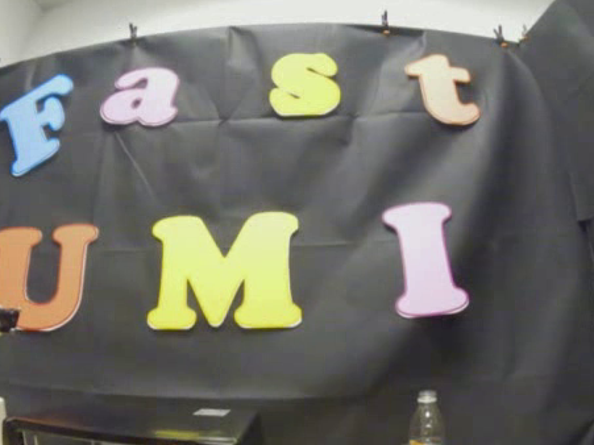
the oven at pixel (x=225, y=436) camera depth: 18.2 inches
distance from camera to pixel (x=195, y=169): 42.0 inches
depth gap pixel (x=149, y=145) vs pixel (x=54, y=402): 12.6 inches
pixel (x=360, y=358) camera range: 33.5 inches
pixel (x=324, y=340) depth value: 34.5 inches
camera-to-pixel (x=469, y=274) distance: 36.1 inches
pixel (x=461, y=332) z distance from camera: 34.0 inches
